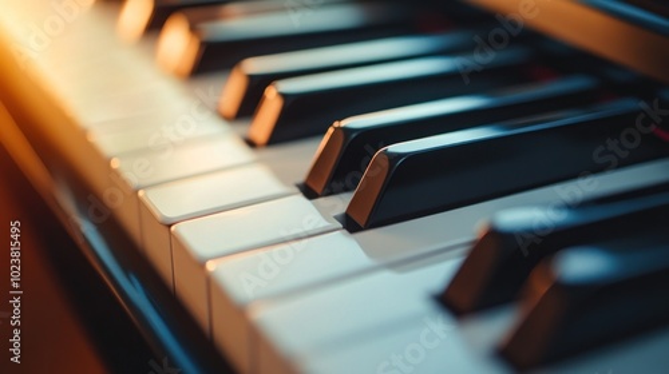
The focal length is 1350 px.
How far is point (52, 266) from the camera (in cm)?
39.7
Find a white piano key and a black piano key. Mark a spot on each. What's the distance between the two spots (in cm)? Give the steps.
White piano key: at (236, 241), depth ≈ 30.0 cm
Black piano key: at (431, 120), depth ≈ 33.0 cm
Difference across the image ≈ 5.4 cm
Depth difference = 33.0 − 30.0 = 3.0 cm
Distance = √(difference across the image² + depth difference²) = √(5.4² + 3.0²) = 6.2 cm
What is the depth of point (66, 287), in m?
0.388
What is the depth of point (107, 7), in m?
0.437
